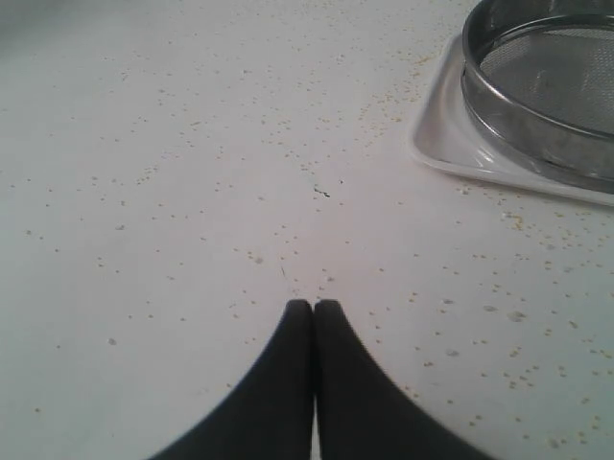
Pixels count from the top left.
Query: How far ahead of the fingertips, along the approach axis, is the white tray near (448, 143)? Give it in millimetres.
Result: 237 millimetres
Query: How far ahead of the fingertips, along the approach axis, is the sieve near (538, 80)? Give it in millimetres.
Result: 275 millimetres
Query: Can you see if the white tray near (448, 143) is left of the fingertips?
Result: no
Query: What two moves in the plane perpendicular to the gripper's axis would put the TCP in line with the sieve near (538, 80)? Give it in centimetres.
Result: right: 17.6 centimetres, up: 3.6 centimetres
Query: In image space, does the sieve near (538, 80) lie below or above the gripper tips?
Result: above
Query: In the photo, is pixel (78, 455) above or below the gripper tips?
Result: below
